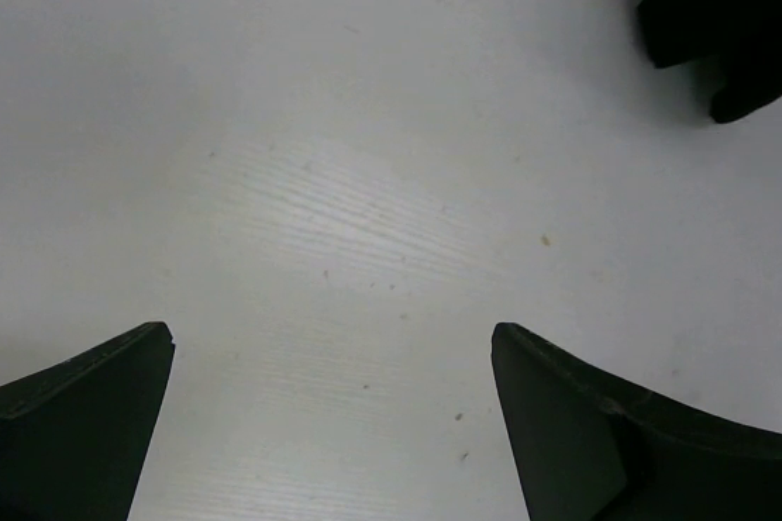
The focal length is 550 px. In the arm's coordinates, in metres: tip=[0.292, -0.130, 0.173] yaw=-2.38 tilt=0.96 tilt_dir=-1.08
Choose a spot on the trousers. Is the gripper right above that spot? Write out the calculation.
Trousers: pixel (737, 0)
Going straight down, the gripper lands at: (241, 311)
Gap right in the picture ≈ 0.307 m
Gap up in the picture ≈ 0.196 m
Picture right, in the arm's axes = (cos(yaw), sin(yaw)) = (cos(-2.38), sin(-2.38)) = (-0.724, -0.690)
Picture up, in the arm's axes = (-sin(yaw), cos(yaw)) = (0.690, -0.724)
Move = gap right · picture right + gap up · picture up = 0.307 · (-0.724, -0.690) + 0.196 · (0.690, -0.724) = (-0.087, -0.354) m
Target = tip + move = (0.292, -0.130) + (-0.087, -0.354) = (0.205, -0.484) m
Length of the move = √((-0.087)² + (-0.354)²) = 0.365 m
Lined up (within 0.02 m)? 0.365 ≥ 0.02, so no
